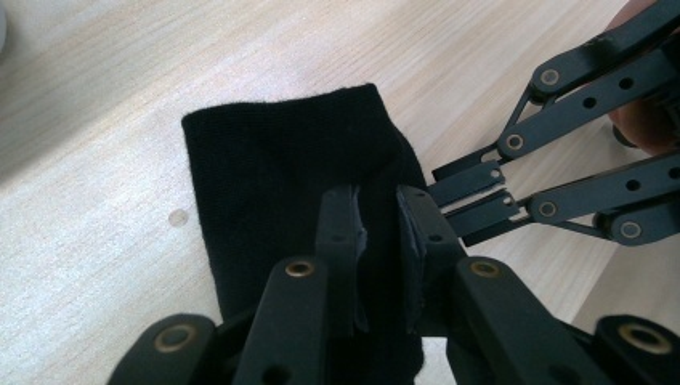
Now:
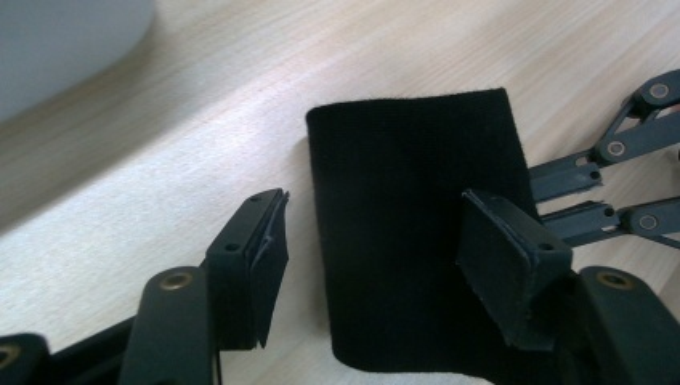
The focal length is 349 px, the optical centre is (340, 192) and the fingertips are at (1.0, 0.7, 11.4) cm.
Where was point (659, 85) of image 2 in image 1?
[550, 71]
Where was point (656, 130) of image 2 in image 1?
[551, 119]
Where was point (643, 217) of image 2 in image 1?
[543, 204]
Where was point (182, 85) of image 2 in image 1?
[54, 107]
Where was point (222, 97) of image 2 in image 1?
[102, 114]
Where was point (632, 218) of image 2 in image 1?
[532, 207]
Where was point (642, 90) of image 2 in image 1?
[534, 78]
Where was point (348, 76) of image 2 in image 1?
[246, 77]
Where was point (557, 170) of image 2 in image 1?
[464, 168]
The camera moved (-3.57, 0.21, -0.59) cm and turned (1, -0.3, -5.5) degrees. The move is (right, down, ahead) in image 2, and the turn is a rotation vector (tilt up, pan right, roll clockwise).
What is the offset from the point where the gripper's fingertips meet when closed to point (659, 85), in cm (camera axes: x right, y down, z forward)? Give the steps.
In image 1: (550, 71)
Lens distortion: small
Corrected for the turn = (550, 71) rotated by (-1, 0.3, 5.5) degrees = (562, 98)
Parallax in x = 562 - 659 = -97 px
Pixels from centre = 562 - 340 = 222 px
Depth = (focal length · move right - pixels from centre · move ahead) / parallax = (349 · (-3.57) - 222 · (-0.59)) / (-97) = (-1245.93 - (-130.98)) / (-97) = -1114.95 / (-97) = 11.5 cm
Right of the camera = (x - centre x) · depth / focal length = (659 - 340) · 11.5 / 349 = 10.5 cm
Down from the camera = (y - centre y) · depth / focal length = (85 - 192) · 11.5 / 349 = -3.5 cm
Offset = (right, down, depth) - fingertips = (10.5, -3.5, 11.5) - (1.0, 0.7, 11.4) = (9.5, -4.2, 0.1) cm
Is that point where the fingertips would close? no
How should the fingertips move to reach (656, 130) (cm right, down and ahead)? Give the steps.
In image 1: (551, 119)
Lens distortion: small
Corrected for the turn = (551, 119) rotated by (-1, 0.3, 5.5) degrees = (559, 146)
Parallax in x = 559 - 656 = -97 px
Pixels from centre = 559 - 340 = 219 px
Depth = (focal length · move right - pixels from centre · move ahead) / parallax = (349 · (-3.57) - 219 · (-0.59)) / (-97) = (-1245.93 - (-129.21)) / (-97) = -1116.72 / (-97) = 11.5 cm
Right of the camera = (x - centre x) · depth / focal length = (656 - 340) · 11.5 / 349 = 10.4 cm
Down from the camera = (y - centre y) · depth / focal length = (130 - 192) · 11.5 / 349 = -2.0 cm
Offset = (right, down, depth) - fingertips = (10.4, -2.0, 11.5) - (1.0, 0.7, 11.4) = (9.4, -2.7, 0.1) cm
Is that point where the fingertips would close? no
